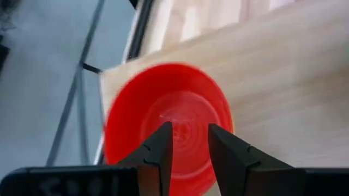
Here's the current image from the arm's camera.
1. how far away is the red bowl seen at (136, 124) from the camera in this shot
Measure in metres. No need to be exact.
0.19 m
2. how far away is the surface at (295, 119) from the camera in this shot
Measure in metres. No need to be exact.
0.19 m
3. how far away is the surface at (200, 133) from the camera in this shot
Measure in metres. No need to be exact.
0.18 m
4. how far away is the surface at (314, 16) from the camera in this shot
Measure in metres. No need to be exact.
0.20 m
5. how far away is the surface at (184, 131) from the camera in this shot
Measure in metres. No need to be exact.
0.18 m
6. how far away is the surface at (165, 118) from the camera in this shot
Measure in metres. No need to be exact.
0.19 m
